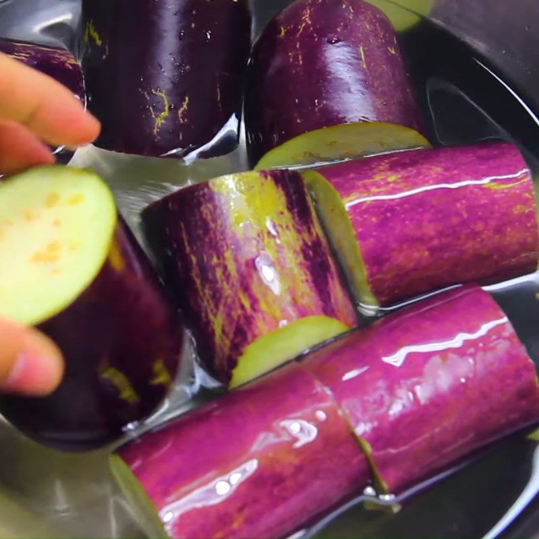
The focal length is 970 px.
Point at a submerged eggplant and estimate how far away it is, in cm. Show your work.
Position in the image: (249, 269)
Edges: (197, 184), (298, 352)
Size in pixels = √((298 − 197)² + (352 − 184)²) = 196 px
True size ≈ 5.6 cm
Depth = focal length × true size / size in pixels = 970 × 5.6 / 196 = 27.7 cm
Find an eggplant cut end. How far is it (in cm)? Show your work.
Position in the image: (341, 145)
Edges: (257, 162), (422, 135)
Size in pixels = √((422 − 257)² + (162 − 135)²) = 167 px
True size ≈ 5.4 cm
Depth = focal length × true size / size in pixels = 970 × 5.4 / 167 = 31.4 cm
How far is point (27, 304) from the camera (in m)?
0.243
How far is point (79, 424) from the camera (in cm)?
27.2
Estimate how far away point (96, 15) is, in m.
0.307
